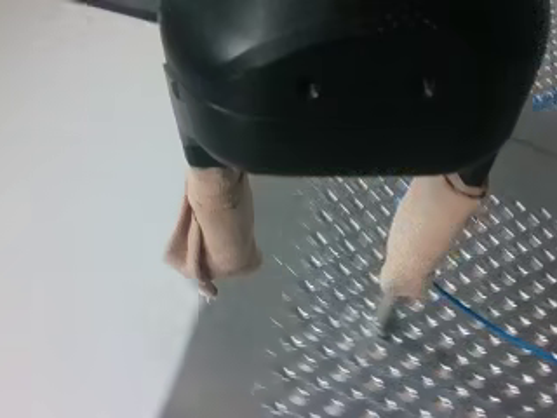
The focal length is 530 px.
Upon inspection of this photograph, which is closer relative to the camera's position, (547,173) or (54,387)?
(54,387)

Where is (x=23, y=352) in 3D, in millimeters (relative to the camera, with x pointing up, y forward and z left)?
(-81, 302, 144)

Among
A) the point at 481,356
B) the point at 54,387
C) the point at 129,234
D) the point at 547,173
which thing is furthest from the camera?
the point at 547,173

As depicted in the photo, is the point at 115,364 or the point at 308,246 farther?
the point at 308,246

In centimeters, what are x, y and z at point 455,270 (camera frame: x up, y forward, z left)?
(-4.3, 36.2, -12.2)

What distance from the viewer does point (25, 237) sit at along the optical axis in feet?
1.14

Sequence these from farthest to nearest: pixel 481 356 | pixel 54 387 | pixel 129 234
pixel 129 234, pixel 481 356, pixel 54 387

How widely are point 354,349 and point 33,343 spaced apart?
18.6 cm

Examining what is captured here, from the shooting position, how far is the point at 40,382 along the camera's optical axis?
0.29 m

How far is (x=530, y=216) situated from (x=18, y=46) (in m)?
0.44

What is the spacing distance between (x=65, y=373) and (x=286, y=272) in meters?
0.14

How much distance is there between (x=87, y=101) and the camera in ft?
1.44

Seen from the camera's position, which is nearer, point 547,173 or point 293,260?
point 293,260

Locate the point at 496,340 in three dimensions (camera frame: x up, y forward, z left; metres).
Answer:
(-0.084, 0.332, -0.139)

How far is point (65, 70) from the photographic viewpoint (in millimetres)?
454

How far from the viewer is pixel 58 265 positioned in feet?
1.11

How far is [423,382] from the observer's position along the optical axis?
30.9cm

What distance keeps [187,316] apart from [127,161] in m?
0.14

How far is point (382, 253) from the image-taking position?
36.5 cm

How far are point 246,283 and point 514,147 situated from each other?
26.3 cm

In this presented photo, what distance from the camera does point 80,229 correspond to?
357mm

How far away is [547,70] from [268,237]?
34.7cm

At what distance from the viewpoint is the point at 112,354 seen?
0.30 m
